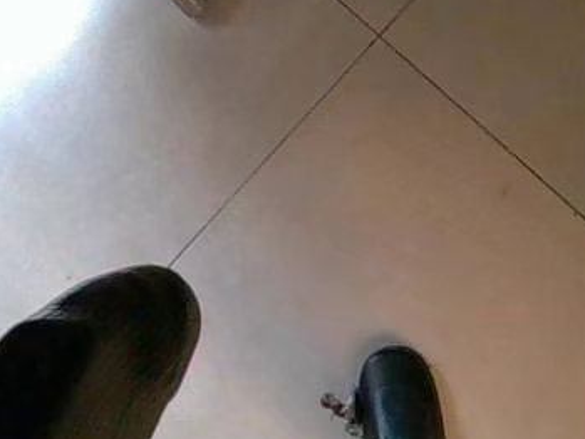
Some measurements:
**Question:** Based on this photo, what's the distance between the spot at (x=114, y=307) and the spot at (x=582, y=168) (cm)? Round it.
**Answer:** 56 centimetres.

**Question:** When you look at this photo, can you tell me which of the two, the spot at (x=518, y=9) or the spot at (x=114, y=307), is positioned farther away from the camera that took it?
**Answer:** The spot at (x=518, y=9).

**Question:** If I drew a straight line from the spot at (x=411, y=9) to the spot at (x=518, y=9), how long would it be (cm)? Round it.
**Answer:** 10 centimetres.

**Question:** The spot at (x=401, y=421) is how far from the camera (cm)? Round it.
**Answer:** 56 centimetres.

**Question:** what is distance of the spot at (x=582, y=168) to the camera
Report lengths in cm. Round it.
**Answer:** 57 centimetres.

